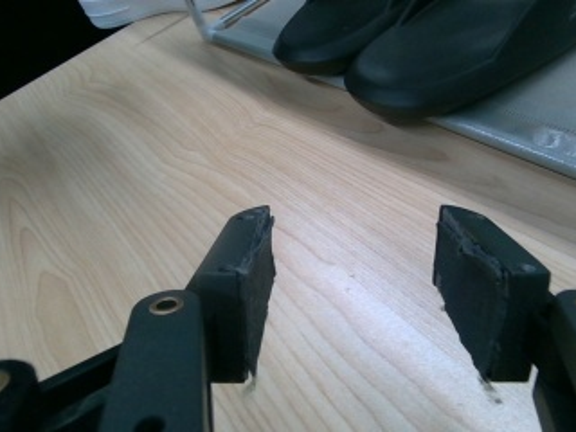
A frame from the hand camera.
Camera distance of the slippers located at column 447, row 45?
Roughly 0.231 m.
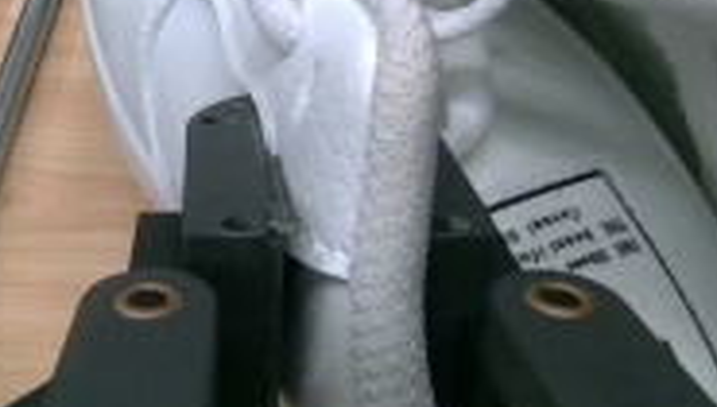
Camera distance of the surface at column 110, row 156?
Roughly 0.228 m.
